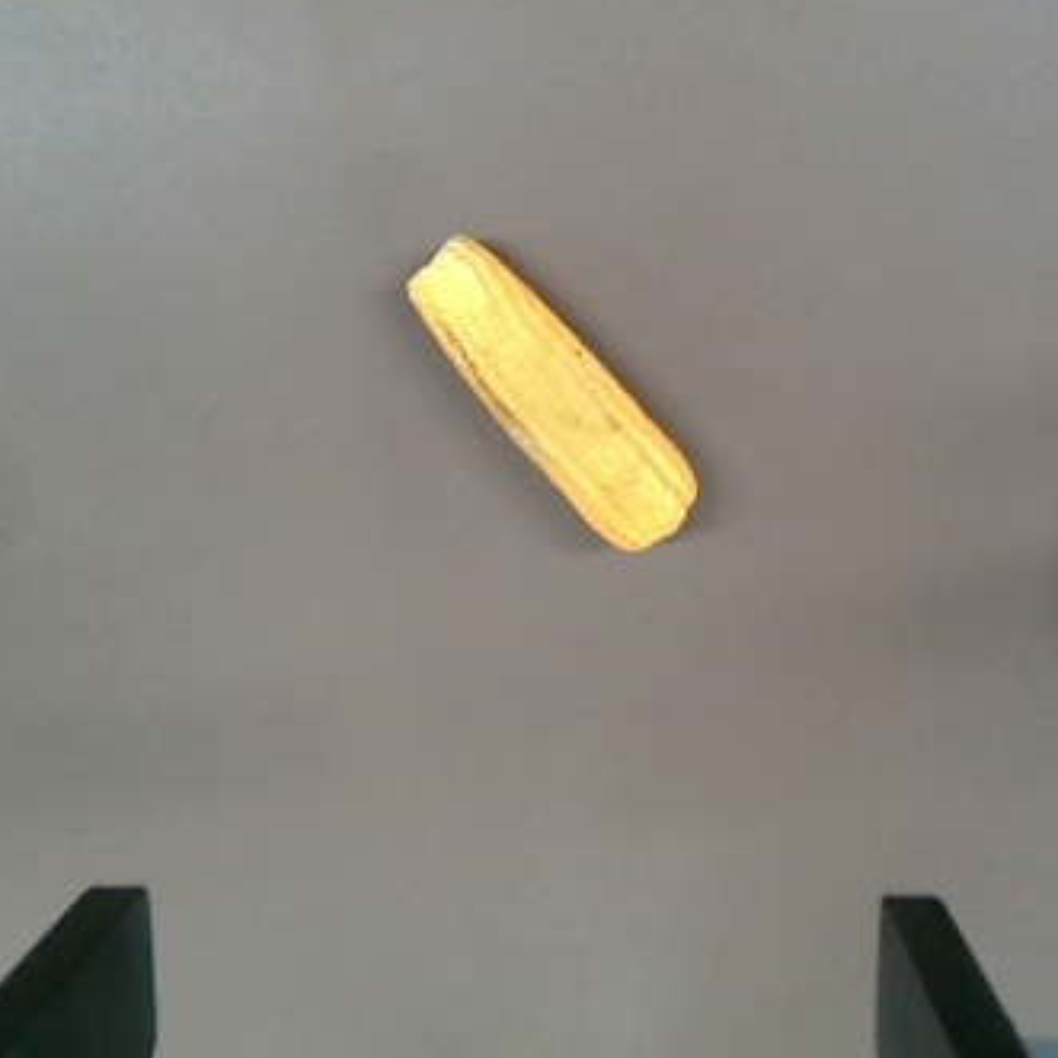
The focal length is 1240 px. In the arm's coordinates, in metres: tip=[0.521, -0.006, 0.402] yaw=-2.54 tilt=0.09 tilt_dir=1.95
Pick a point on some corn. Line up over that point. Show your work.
Corn: at (583, 429)
Spot straight below the gripper: (592, 439)
Gap right in the picture ≈ -0.004 m
Gap up in the picture ≈ 0.004 m
Picture right, in the arm's axes = (cos(yaw), sin(yaw)) = (cos(-2.54), sin(-2.54)) = (-0.824, -0.566)
Picture up, in the arm's axes = (-sin(yaw), cos(yaw)) = (0.566, -0.824)
Move = gap right × picture right + gap up × picture up = -0.004 × (-0.824, -0.566) + 0.004 × (0.566, -0.824) = (0.006, -0.001) m
New position = tip + move = (0.521, -0.006) + (0.006, -0.001) = (0.527, -0.007) m
Length of the move = √(0.006² + (-0.001)²) = 0.006 m
Lined up already (within 0.02 m)? 0.006 < 0.02, so yes
